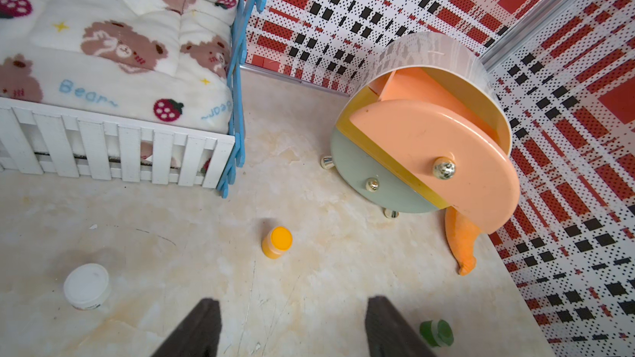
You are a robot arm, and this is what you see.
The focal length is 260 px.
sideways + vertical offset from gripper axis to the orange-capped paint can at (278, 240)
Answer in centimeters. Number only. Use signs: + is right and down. (-1.7, 14.5)
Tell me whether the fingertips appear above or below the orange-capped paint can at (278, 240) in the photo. below
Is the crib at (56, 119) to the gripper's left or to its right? left
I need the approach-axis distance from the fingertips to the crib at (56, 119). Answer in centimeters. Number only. 16.0
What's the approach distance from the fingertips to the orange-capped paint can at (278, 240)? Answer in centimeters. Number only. 19.9
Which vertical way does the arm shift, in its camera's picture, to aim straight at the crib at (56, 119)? up
